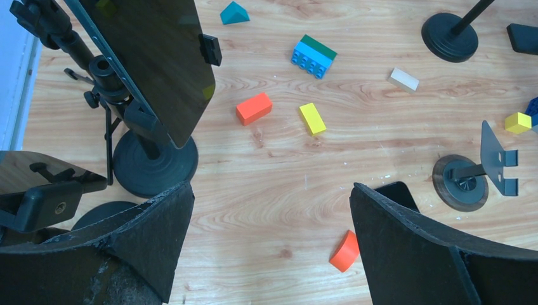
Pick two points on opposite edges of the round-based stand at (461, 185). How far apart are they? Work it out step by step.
True size ≈ 9.4 cm
Edge pixels: (441, 158), (478, 208)
Apparent size = √((478 - 441)² + (208 - 158)²) = 62 px
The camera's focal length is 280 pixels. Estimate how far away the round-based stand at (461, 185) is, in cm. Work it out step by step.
Depth = focal length · true size / apparent size = 280 · 9.4 / 62 = 42.5 cm
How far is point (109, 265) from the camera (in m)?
0.072
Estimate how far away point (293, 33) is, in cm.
49.6
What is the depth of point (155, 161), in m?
0.366
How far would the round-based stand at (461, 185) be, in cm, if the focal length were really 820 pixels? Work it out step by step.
Depth = focal length · true size / apparent size = 820 · 9.4 / 62 = 124.3 cm
